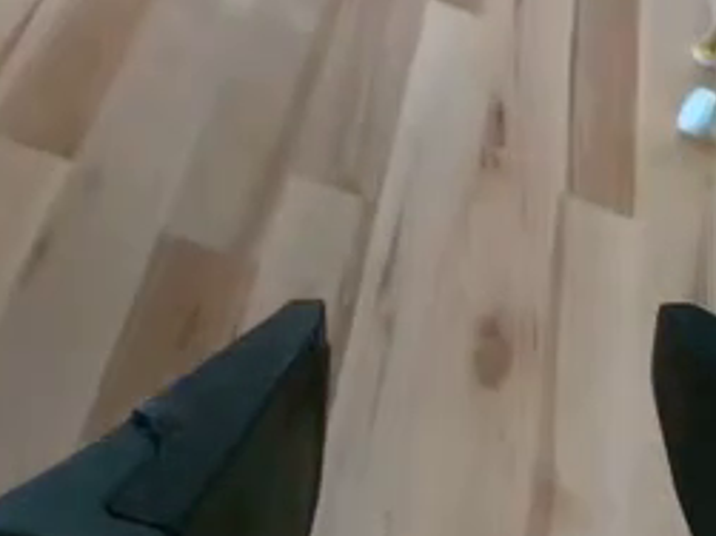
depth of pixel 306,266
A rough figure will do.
0.40 meters.

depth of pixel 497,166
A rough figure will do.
0.46 meters.

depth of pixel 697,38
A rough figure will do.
0.56 meters.

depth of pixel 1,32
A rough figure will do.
0.41 meters.

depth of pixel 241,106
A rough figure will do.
0.43 meters.

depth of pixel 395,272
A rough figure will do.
0.41 meters.

